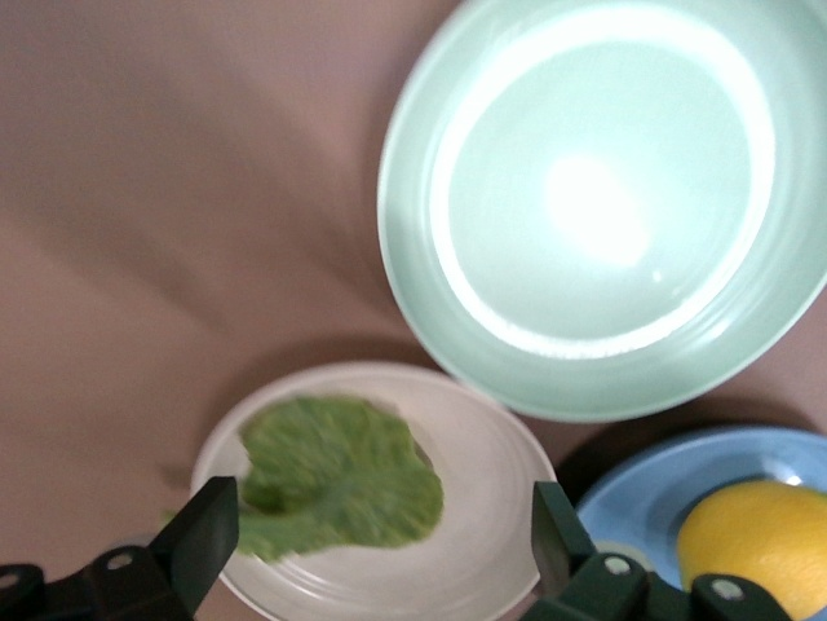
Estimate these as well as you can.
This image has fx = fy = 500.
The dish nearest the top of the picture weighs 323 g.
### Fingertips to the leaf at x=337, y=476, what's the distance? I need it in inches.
That's about 4.6 inches.

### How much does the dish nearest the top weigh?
It weighs 323 g.

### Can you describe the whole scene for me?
Three round dishes sit on a pinkish-brown surface, with a shiny, empty pale green one at the upper right. Below it, a whitish plate holds a crinkled green leaf, and a blue dish at the lower right holds a yellow fruit that looks like a lemon. Two black gripper jaws reach in from the bottom edge.

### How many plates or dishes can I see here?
There are three.

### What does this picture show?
It shows a gripper's dark jaws over a pinkish-brown surface with a pale green dish, a whitish plate holding a green leaf, and a blue dish holding a yellow lemon-like fruit.

